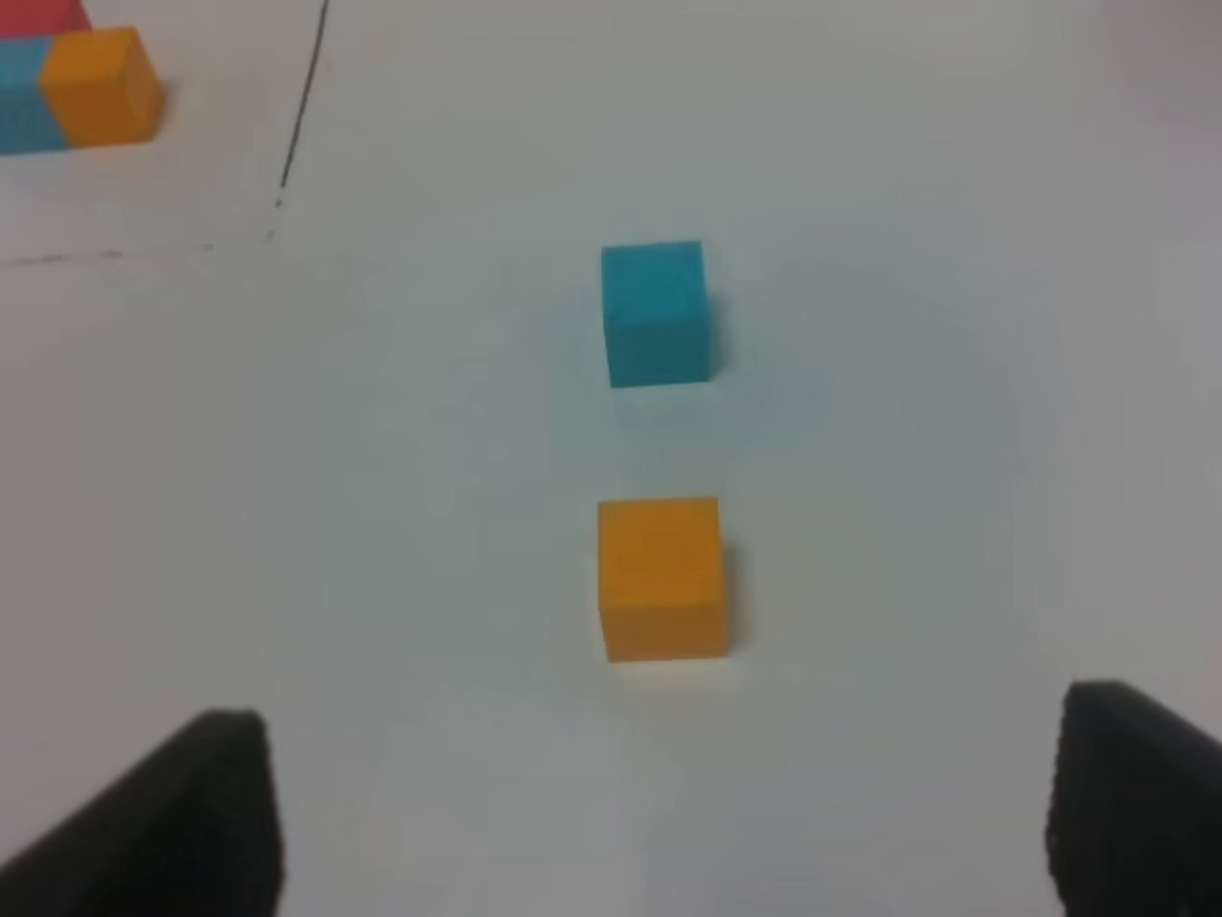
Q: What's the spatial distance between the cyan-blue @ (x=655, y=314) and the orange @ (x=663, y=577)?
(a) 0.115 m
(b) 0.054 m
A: a
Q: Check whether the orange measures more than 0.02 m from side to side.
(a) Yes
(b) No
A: a
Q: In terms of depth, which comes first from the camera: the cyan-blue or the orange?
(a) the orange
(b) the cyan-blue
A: a
